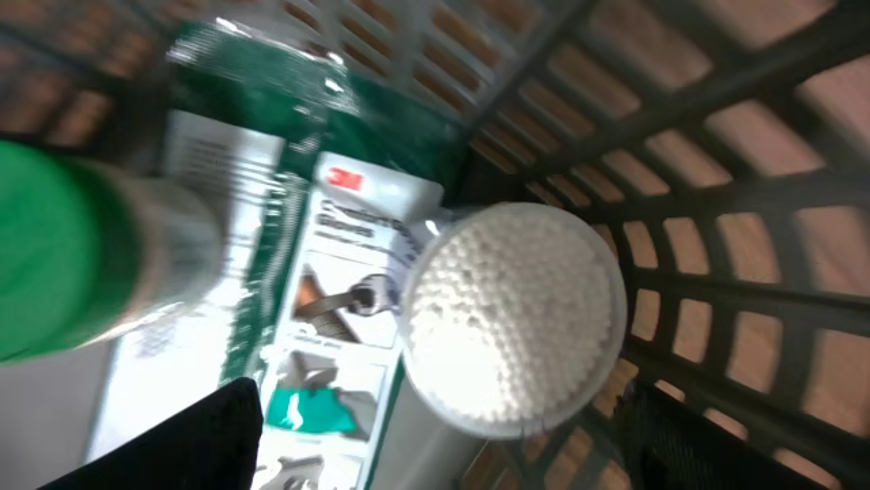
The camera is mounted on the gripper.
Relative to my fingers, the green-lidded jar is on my left.
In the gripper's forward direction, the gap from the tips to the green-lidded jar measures 50 millimetres.
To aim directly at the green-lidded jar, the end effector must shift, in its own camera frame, up.
